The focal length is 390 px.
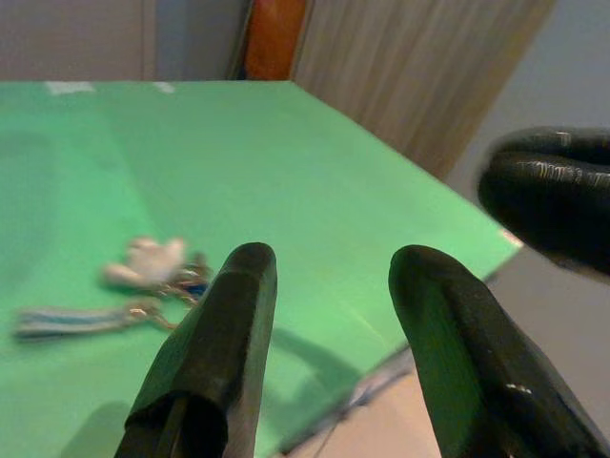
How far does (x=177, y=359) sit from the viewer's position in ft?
0.201

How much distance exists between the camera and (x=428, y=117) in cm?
85.8

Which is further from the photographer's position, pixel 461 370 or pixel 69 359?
pixel 69 359

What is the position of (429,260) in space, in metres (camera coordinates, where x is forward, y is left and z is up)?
(0.087, -0.027, -0.007)

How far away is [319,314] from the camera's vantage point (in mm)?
248

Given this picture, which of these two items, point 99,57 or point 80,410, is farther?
point 99,57

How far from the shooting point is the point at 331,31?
34.14 inches

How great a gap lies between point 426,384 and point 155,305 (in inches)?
7.01

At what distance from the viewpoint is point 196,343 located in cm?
6.2

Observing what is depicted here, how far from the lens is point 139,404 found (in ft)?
0.198

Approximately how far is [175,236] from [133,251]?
4.3 centimetres

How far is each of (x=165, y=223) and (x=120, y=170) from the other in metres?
0.090

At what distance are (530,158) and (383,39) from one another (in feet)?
2.764

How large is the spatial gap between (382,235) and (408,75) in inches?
23.85

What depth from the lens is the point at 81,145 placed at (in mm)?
359

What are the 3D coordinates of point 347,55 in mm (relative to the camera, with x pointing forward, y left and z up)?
(872, -87, 390)

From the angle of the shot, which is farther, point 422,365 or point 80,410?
point 80,410

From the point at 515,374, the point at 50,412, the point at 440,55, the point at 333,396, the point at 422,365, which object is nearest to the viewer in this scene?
the point at 515,374

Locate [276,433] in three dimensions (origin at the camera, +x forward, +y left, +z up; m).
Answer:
(0.180, 0.015, -0.095)

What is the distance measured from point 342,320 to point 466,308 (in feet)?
0.609

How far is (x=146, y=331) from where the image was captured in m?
0.202

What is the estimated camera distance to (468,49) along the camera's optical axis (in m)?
0.800

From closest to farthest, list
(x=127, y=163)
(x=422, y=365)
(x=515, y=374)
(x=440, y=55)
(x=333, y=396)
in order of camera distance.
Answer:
(x=515, y=374)
(x=422, y=365)
(x=333, y=396)
(x=127, y=163)
(x=440, y=55)
